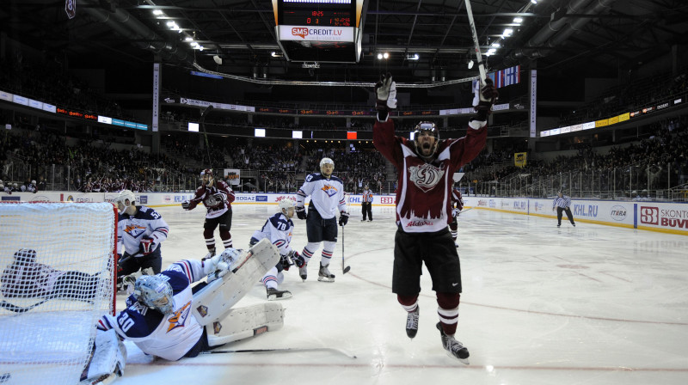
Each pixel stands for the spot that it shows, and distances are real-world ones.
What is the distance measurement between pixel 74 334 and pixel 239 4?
969 inches

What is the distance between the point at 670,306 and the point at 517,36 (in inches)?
940

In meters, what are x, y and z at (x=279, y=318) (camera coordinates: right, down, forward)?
(-0.54, 1.05, 3.51)

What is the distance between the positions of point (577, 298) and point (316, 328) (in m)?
3.06

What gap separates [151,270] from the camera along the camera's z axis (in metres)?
4.57

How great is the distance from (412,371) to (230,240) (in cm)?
487

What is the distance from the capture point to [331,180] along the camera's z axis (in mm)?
5645

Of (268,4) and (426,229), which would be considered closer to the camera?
(426,229)

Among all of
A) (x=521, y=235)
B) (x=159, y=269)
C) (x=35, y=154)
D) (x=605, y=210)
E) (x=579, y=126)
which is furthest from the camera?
(x=579, y=126)

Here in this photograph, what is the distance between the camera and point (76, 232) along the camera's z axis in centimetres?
312

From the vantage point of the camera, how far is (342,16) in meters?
8.12

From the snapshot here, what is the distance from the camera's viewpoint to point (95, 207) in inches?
119

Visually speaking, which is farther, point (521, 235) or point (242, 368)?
point (521, 235)

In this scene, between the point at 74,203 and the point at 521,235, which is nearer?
the point at 74,203

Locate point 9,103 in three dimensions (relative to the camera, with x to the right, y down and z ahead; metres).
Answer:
(-17.47, -4.64, 21.86)

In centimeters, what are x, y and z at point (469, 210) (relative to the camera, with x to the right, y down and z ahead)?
(741, 104, 2483)

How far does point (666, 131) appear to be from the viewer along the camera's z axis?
846 inches

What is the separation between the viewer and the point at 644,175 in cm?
1388

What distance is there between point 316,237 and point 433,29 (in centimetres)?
2620

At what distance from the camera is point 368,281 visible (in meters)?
5.46

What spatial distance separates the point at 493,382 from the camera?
8.45ft

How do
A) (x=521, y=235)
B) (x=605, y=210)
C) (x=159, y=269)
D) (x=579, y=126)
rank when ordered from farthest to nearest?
1. (x=579, y=126)
2. (x=605, y=210)
3. (x=521, y=235)
4. (x=159, y=269)

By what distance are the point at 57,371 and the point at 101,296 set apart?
514mm
